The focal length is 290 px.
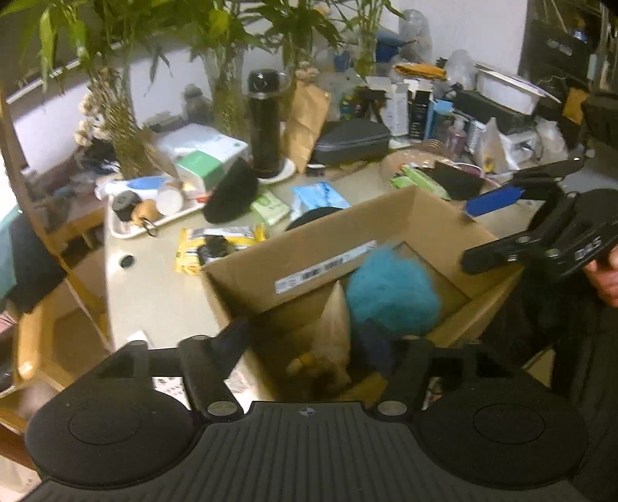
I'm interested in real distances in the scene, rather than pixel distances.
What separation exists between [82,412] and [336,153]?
0.630 meters

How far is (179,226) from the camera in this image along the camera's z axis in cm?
51.4

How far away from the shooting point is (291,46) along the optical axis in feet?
1.989

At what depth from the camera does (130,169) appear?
0.560 meters

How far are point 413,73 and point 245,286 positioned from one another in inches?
36.64

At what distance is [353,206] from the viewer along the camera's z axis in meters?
0.281

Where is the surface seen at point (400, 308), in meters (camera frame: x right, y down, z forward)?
(0.090, 0.049, 0.258)

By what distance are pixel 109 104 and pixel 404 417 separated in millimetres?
689

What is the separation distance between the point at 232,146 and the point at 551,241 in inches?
22.11

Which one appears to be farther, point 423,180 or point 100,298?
point 100,298

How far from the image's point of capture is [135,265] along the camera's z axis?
447mm

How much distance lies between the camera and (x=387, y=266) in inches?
10.88

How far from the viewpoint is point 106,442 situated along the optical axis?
0.128 feet

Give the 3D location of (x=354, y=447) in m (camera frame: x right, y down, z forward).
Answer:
(0.010, 0.038, 0.048)

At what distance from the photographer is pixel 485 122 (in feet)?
2.156

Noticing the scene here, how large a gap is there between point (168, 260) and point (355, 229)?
0.335 m

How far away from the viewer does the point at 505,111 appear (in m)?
0.592

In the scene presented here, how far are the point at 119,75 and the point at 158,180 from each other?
0.857ft

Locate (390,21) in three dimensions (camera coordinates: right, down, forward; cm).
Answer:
(44.9, -125.5, 108.6)

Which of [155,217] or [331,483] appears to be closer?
[331,483]

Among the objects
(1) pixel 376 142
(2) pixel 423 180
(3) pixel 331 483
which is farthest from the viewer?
(1) pixel 376 142

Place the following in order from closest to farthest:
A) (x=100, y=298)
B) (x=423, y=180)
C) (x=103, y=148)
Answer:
(x=423, y=180) → (x=103, y=148) → (x=100, y=298)

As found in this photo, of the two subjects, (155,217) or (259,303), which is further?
(155,217)
